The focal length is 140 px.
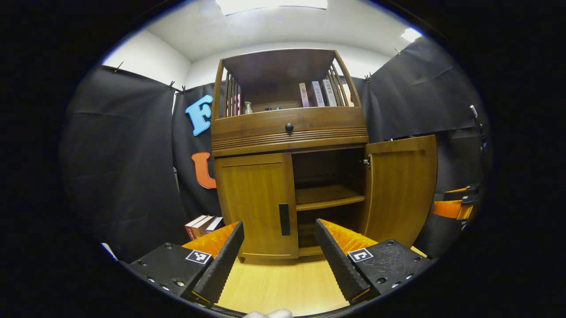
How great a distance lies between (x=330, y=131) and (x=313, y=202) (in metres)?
0.287

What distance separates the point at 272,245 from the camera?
450 mm

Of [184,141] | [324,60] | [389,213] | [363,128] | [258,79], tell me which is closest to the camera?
[389,213]

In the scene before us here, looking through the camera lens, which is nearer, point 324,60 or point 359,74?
point 324,60

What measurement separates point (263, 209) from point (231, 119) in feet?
1.188

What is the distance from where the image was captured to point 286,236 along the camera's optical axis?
0.440m

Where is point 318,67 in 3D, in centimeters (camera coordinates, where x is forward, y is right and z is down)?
(58.4, 19.7, -56.8)

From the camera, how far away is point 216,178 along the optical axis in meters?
0.444

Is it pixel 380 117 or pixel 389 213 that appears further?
pixel 380 117

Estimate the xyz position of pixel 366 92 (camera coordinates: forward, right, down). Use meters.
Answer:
(0.950, 0.759, -0.688)

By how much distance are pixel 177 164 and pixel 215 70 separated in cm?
109.4

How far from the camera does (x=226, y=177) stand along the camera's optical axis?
1.457 feet

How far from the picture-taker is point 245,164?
17.30 inches

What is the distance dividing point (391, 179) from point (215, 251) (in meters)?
0.407

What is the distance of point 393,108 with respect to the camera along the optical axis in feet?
2.489

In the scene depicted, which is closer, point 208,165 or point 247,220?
point 247,220

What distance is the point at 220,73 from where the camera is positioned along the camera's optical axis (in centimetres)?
46.8

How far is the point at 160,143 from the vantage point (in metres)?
0.708

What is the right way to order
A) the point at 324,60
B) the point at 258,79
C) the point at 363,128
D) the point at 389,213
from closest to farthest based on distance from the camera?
the point at 389,213
the point at 363,128
the point at 324,60
the point at 258,79

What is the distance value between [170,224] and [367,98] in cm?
189.7

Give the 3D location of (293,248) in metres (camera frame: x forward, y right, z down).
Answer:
(0.442, 0.046, 0.381)

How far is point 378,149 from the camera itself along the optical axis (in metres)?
0.345

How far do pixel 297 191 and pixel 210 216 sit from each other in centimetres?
45.3
